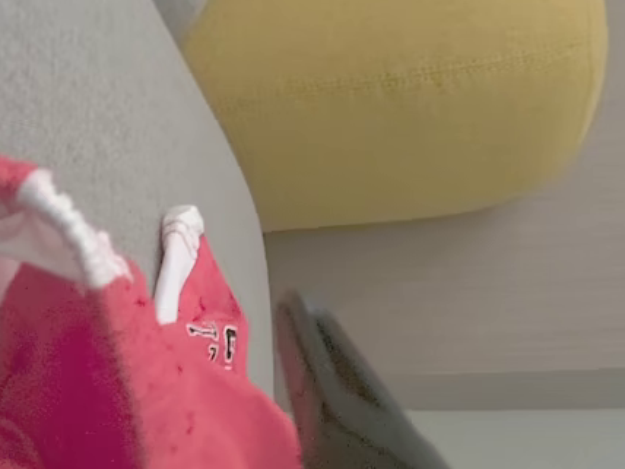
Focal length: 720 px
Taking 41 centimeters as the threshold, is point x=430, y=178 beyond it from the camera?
yes

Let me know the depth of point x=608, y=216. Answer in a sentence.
Point x=608, y=216 sits about 77.2 centimeters away.

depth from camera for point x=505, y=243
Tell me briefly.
Close to 77.9 centimeters.

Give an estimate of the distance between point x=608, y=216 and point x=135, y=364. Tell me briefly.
73.2 centimeters or so.

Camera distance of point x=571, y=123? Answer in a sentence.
It's 66.4 centimeters away.

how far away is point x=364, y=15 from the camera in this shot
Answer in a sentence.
The depth is 59.5 centimeters.

